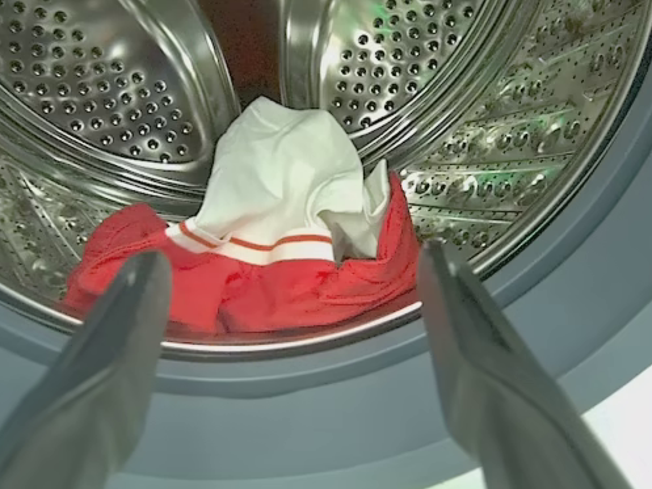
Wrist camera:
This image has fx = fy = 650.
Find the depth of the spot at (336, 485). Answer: About 10.0 inches
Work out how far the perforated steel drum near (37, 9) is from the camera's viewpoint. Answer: About 17.3 inches
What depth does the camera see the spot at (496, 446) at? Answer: About 3.1 inches
